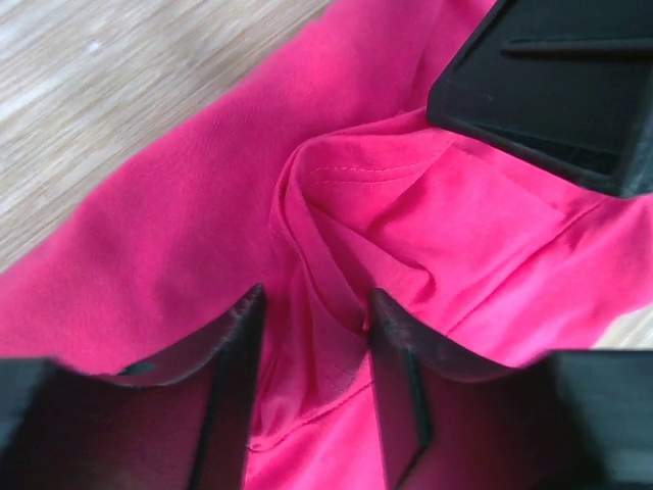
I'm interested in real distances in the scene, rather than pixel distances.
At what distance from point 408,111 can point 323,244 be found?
6.4 cm

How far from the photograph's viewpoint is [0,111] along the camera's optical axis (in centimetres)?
13.3

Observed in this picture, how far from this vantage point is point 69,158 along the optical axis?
14.0 centimetres

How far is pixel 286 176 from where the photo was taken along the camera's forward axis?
142 mm

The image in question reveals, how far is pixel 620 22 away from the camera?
7.6 centimetres

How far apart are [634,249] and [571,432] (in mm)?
196

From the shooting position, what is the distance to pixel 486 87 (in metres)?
0.108

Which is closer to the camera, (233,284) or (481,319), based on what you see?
(233,284)

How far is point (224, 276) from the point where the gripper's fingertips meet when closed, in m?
0.036

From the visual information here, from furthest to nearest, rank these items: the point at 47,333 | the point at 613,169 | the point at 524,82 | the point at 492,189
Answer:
the point at 492,189, the point at 47,333, the point at 524,82, the point at 613,169

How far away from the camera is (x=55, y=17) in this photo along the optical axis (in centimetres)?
13.5

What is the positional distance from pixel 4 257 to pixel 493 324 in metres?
0.197

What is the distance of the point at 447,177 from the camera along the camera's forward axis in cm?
15.9

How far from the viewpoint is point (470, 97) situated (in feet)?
0.372

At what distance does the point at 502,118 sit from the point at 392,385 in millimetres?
76

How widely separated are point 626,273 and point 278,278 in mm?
167

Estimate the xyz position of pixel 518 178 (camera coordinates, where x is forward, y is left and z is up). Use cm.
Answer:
(16.7, -8.0, 2.9)

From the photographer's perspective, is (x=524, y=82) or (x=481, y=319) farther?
(x=481, y=319)

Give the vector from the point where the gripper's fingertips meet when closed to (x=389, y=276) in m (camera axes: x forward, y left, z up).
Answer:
(0.001, -0.026, 0.007)

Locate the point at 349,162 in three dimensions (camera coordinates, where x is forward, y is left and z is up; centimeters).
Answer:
(14.6, -0.8, 3.1)

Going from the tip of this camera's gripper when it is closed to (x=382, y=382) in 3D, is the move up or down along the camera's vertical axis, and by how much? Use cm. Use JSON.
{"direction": "down", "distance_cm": 2.2}

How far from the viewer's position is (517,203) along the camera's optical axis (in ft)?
0.549

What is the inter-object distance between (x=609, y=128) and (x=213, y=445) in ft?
0.335

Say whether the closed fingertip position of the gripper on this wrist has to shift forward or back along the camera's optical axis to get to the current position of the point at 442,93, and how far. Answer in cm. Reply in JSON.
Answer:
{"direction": "back", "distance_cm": 2.5}

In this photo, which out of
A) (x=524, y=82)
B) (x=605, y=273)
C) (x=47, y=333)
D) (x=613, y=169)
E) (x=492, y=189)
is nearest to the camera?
(x=613, y=169)

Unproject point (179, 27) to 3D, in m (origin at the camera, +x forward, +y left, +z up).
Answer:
(0.145, 0.054, 0.080)

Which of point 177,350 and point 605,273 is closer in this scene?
point 177,350
